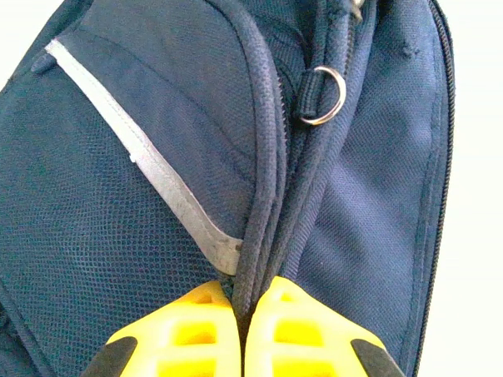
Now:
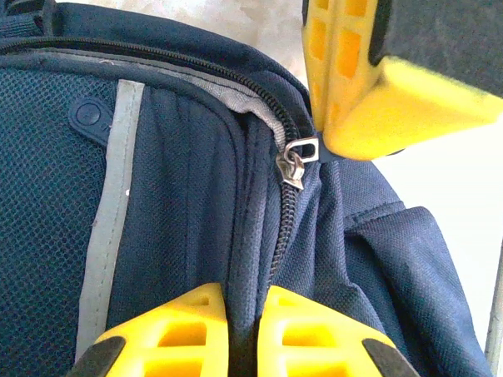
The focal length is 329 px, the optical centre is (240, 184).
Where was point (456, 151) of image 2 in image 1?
out of view
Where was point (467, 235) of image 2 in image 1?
out of view
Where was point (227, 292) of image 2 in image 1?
on the gripper
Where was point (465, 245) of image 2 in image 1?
out of view
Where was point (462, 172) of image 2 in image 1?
out of view
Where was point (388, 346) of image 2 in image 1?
on the gripper
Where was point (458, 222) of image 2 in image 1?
out of view
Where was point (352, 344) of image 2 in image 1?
on the gripper
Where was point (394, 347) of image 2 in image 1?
on the gripper
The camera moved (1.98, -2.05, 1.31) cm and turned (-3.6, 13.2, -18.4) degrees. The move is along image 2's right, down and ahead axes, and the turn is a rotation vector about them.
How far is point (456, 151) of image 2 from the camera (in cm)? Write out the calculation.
Same point in image 1: out of view, so can't triangulate
Estimated depth ≈ 18.5 cm
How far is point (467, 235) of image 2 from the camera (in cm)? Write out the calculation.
Same point in image 1: out of view, so can't triangulate
Estimated depth ≈ 17.3 cm
